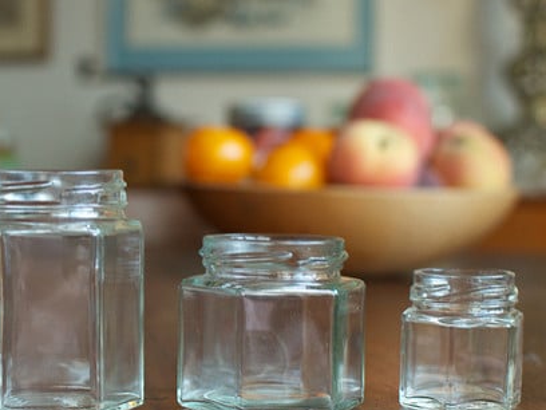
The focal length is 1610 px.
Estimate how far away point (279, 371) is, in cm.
71.9
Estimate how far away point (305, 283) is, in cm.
72.5
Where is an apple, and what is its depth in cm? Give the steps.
Position in the image: (374, 156)
Edges: (332, 152), (420, 160)
Span in the image = sqrt((420 - 332)^2 + (160 - 152)^2) = 88 px
Actual span: about 6.7 cm
Distance from the camera = focal length * actual span / span in the image = 1610 * 6.7 / 88 = 122.6 cm
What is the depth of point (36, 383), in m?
0.72
